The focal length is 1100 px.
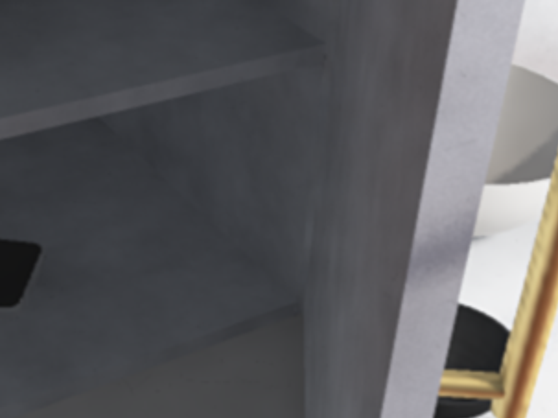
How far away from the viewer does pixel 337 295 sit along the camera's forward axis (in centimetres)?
44.8

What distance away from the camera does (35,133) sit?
2.607ft

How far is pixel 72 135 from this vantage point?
0.796m

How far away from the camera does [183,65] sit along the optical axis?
20.80 inches

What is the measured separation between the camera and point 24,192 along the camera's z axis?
72.7 cm

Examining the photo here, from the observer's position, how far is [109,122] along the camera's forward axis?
80.8 cm

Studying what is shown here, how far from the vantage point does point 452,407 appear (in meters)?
0.555

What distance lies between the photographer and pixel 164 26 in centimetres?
56.5
